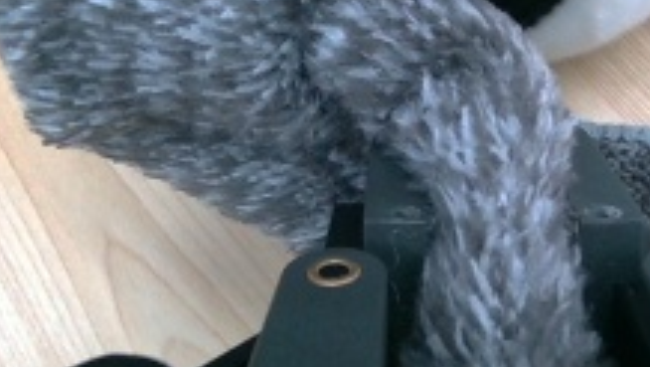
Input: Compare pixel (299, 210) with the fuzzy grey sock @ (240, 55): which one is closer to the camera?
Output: fuzzy grey sock @ (240, 55)
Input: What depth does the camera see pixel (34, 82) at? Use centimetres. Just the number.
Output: 10.1
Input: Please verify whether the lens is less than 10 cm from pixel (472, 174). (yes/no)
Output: Yes.
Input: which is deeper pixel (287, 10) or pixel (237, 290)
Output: pixel (237, 290)
